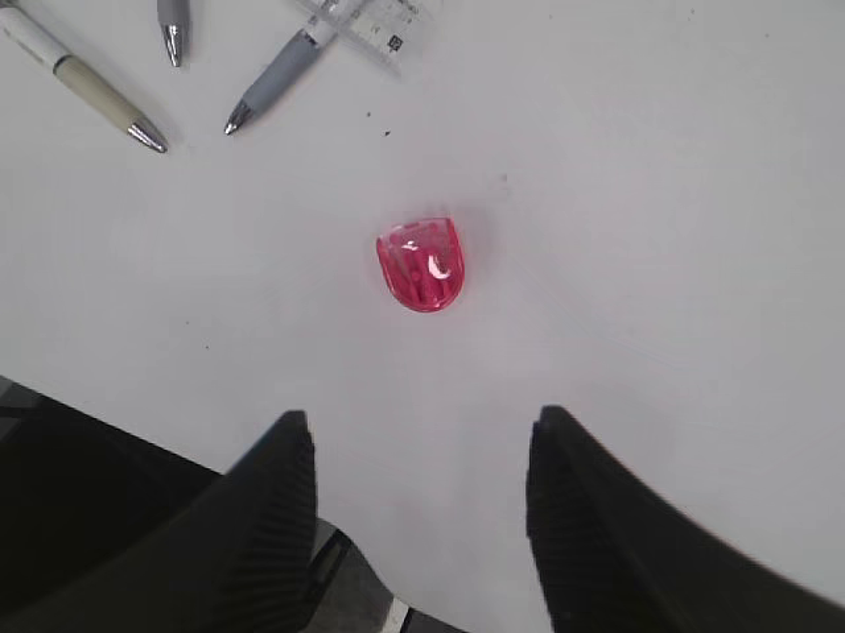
Operator: side-to-side offset of the red translucent pencil sharpener near (420, 256) from fingertips
No need to be exact.
Robot: 4 mm to the right
Operator: How far ahead of your fingertips is the red translucent pencil sharpener near (420, 256), counting only the way the gripper faces? No need to be exact.
Robot: 167 mm
